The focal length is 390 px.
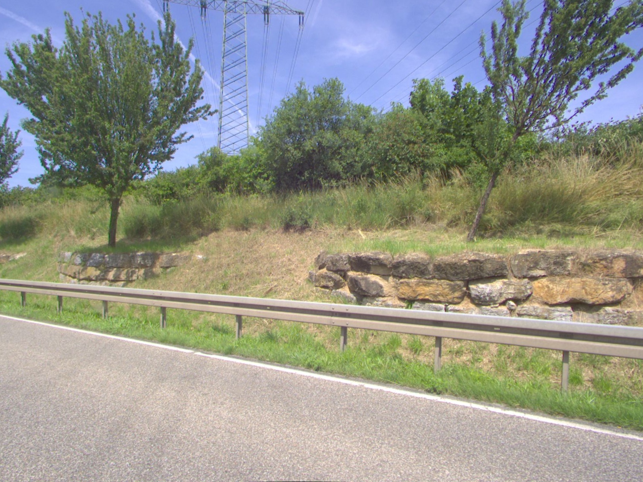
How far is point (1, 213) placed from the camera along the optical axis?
22.3m

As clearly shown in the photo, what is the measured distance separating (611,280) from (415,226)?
15.4 feet

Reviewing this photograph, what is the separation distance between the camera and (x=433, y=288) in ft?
23.0

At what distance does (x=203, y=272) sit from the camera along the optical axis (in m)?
11.3

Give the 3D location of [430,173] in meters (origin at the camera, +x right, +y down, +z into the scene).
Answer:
(3.10, -1.87, 11.56)

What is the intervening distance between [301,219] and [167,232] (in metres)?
5.80

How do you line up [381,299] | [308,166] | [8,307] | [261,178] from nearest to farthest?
[381,299], [8,307], [308,166], [261,178]

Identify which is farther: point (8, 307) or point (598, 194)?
point (8, 307)

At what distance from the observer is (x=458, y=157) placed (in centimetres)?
1113

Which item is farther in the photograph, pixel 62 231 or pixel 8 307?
pixel 62 231

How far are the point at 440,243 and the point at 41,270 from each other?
15418 mm

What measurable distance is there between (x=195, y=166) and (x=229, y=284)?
10.8 m

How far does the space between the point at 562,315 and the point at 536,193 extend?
3.63 meters

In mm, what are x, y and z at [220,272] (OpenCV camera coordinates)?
(-2866, 847, 10999)

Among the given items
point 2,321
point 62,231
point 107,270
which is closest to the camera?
point 2,321

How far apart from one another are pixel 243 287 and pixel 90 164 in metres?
5.64

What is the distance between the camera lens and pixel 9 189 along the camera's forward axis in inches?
1054

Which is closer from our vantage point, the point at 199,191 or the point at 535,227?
the point at 535,227

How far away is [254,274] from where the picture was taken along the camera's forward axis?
10.4 m

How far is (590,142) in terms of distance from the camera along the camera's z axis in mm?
11282

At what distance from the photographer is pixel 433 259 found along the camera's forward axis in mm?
7069

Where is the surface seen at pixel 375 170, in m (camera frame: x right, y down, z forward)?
(1.60, -2.02, 12.00)

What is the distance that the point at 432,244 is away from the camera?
8983 mm
